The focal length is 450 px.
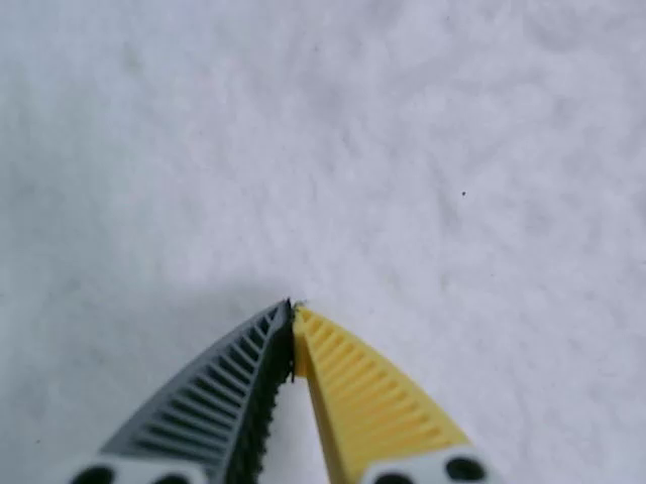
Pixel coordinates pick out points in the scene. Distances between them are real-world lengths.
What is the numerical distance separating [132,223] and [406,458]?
0.114m

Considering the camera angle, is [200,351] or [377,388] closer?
[377,388]

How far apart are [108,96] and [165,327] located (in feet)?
0.267

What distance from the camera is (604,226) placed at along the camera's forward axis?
0.138 metres

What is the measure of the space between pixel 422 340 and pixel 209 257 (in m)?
0.071

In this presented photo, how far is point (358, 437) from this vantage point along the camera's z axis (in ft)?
0.276

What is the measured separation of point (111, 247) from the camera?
0.149 m

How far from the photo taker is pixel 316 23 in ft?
0.505

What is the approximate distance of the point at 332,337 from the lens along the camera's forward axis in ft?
0.369

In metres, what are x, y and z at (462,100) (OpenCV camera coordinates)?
(0.045, -0.045, 0.146)

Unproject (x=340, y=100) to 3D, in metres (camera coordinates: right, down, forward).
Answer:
(0.006, -0.046, 0.150)

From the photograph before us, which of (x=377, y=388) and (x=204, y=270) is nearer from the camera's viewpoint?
(x=377, y=388)

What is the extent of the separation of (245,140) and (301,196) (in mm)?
27

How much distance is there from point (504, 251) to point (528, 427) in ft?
0.168

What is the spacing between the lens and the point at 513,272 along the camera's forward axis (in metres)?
0.138

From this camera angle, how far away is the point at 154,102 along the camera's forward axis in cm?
15.5

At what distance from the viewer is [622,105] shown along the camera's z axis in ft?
0.465

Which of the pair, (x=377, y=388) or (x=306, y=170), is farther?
(x=306, y=170)

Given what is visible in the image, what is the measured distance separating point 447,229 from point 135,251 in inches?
3.94

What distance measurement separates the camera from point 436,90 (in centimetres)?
14.8

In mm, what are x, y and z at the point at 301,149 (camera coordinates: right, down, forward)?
(-7, -30, 149)
